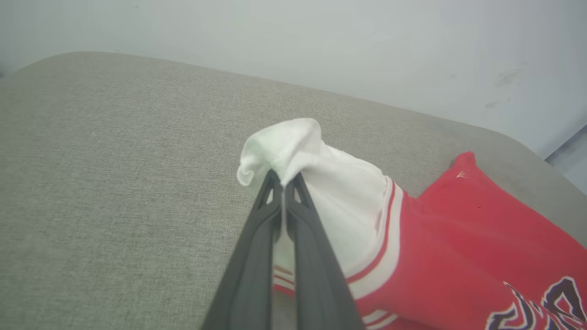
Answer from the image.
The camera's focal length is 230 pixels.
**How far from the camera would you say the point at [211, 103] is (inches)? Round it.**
Maybe 12 in.

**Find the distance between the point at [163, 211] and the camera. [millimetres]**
That's 180 mm.

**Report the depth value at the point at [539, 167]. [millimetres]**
Roughly 435 mm from the viewpoint.

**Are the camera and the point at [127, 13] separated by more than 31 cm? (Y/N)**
Y

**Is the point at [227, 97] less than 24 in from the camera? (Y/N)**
Y

